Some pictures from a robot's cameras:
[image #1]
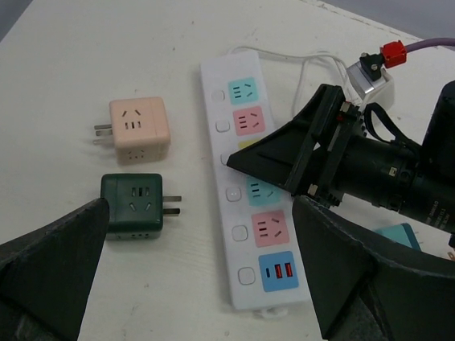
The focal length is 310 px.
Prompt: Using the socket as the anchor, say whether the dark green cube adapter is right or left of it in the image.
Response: left

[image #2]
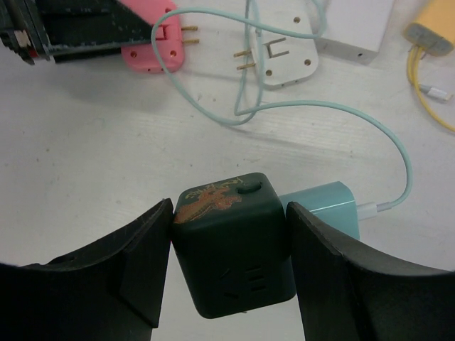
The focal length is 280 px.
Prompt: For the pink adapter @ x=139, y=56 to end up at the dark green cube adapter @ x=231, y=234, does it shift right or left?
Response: right

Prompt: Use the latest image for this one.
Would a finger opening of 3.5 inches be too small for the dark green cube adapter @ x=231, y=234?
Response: no

